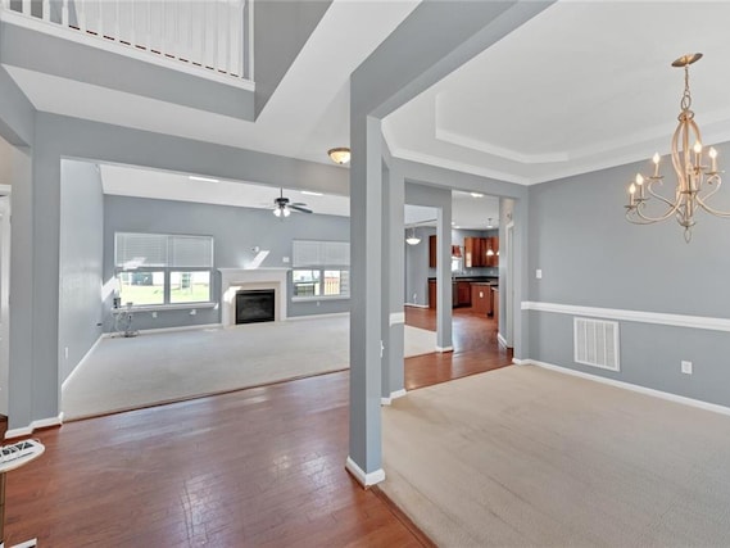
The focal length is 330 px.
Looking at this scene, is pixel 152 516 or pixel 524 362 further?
pixel 524 362

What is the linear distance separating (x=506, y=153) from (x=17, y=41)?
4353 millimetres

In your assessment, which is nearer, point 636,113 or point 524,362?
point 636,113

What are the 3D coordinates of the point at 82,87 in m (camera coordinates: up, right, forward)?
(1.35, -2.05, 2.38)

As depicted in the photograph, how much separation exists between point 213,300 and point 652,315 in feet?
25.8

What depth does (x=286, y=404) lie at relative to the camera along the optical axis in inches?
134

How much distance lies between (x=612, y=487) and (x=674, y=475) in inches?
19.7

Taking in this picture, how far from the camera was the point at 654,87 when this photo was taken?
8.53ft

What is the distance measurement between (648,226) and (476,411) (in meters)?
2.77

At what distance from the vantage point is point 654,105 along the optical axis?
9.48 ft

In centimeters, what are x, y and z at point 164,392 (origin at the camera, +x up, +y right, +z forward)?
(-134, -228, 375)

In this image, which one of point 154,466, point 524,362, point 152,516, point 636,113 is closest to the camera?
point 152,516

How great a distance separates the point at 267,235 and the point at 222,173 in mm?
5217

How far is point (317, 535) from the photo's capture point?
5.70ft

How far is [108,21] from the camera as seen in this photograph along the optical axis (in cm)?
318

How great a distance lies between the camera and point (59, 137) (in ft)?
9.25

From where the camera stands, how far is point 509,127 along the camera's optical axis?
3.35 m

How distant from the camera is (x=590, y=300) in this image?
13.9 feet

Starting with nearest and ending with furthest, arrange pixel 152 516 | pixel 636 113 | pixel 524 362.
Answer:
pixel 152 516
pixel 636 113
pixel 524 362

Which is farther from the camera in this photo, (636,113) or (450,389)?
(450,389)

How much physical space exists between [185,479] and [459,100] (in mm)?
3466

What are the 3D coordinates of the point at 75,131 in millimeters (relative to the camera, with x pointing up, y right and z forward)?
(1245, -2539, 2861)

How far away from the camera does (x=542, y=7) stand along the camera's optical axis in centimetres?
125
